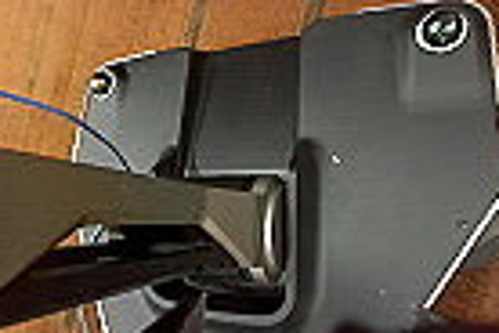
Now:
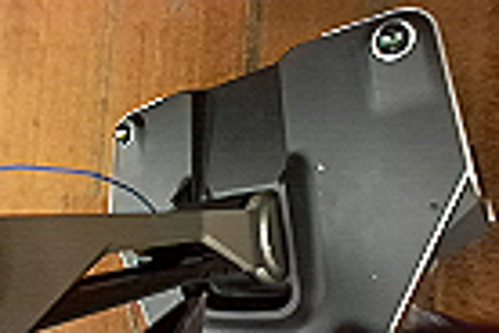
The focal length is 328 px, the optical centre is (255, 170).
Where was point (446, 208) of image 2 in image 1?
[476, 228]
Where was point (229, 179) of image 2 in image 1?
[223, 157]
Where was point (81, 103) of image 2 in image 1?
[49, 46]
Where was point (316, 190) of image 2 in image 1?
[327, 184]
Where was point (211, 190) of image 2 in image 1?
[198, 166]
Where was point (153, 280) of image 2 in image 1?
[138, 275]
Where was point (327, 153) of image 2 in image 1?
[345, 146]
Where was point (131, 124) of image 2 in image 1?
[112, 76]
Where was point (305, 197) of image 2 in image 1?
[314, 191]
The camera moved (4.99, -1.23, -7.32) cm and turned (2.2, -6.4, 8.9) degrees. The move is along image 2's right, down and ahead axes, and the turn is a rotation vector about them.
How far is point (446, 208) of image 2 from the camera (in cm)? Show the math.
Match in image 1: (476, 228)
Lens distortion: small
Corrected for the turn = (476, 228) rotated by (-2.2, 6.4, -8.9) degrees = (544, 205)
Shift in x = 544 - 446 = 98 px
Pixels from centre = 544 - 255 = 289 px
Depth = (focal length * move right - pixels from centre * move ahead) / shift = (328 * 4.99 - 289 * (-7.32)) / 98 = (1636.72 - (-2115.48)) / 98 = 3752.2 / 98 = 38.3 cm
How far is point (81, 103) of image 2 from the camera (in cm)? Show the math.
Match in image 1: (49, 46)
Lens distortion: small
Corrected for the turn = (49, 46) rotated by (-2.2, 6.4, -8.9) degrees = (85, 95)
Shift in y = 95 - 103 = -8 px, too small to triangulate
Depth ≈ 124.3 cm
